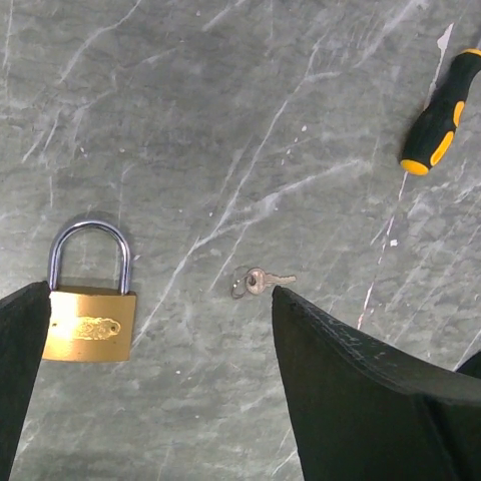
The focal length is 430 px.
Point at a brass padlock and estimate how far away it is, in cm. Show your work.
Location: (91, 325)
Opposite edges: (87, 362), (96, 220)
Apparent size = sqrt((96 - 87)^2 + (362 - 220)^2) = 142 px
Actual size: about 9.9 cm
Depth = focal length * actual size / apparent size = 430 * 9.9 / 142 = 30.0 cm
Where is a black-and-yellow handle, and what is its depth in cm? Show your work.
Location: (433, 129)
Opposite edges: (410, 172), (480, 50)
Apparent size = sqrt((480 - 410)^2 + (172 - 50)^2) = 141 px
Actual size: about 10.6 cm
Depth = focal length * actual size / apparent size = 430 * 10.6 / 141 = 32.3 cm
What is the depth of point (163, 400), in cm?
34.1
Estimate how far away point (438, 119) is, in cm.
32.0
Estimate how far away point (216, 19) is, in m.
0.29
